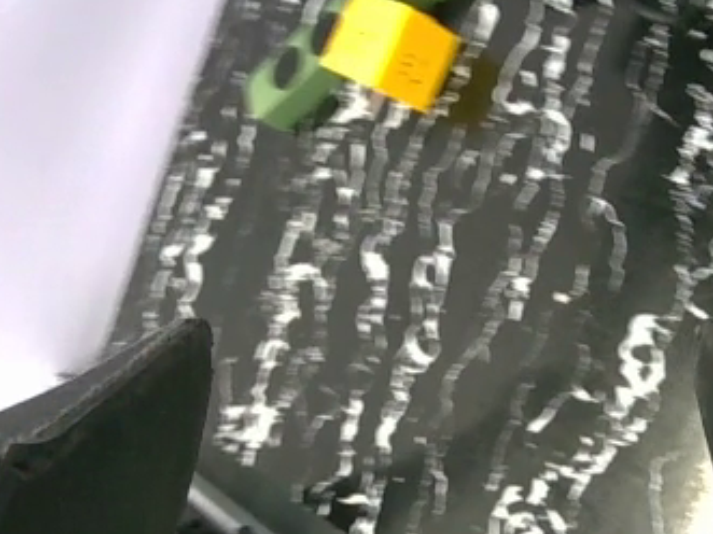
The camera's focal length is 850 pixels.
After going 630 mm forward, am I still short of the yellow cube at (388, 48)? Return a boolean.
false
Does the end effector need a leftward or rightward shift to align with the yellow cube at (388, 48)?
left
